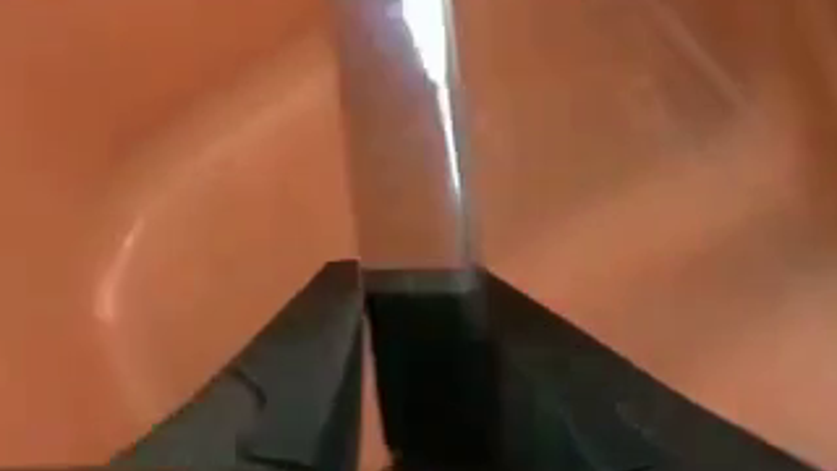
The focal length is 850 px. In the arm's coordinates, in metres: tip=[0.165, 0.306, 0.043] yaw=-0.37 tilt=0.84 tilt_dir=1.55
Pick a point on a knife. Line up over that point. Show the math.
Knife: at (396, 64)
Going straight down, the gripper lands at: (405, 296)
Gap right in the picture ≈ 0.009 m
Gap up in the picture ≈ 0.015 m
Picture right, in the arm's axes = (cos(yaw), sin(yaw)) = (cos(-0.37), sin(-0.37)) = (0.932, -0.362)
Picture up, in the arm's axes = (-sin(yaw), cos(yaw)) = (0.362, 0.932)
Move = gap right × picture right + gap up × picture up = 0.009 × (0.932, -0.362) + 0.015 × (0.362, 0.932) = (0.014, 0.011) m
Target = tip + move = (0.165, 0.306) + (0.014, 0.011) = (0.179, 0.317) m
Distance to move = √(0.014² + 0.011²) = 0.018 m
Lined up to begin with (within 0.02 m)? 0.018 < 0.02, so yes
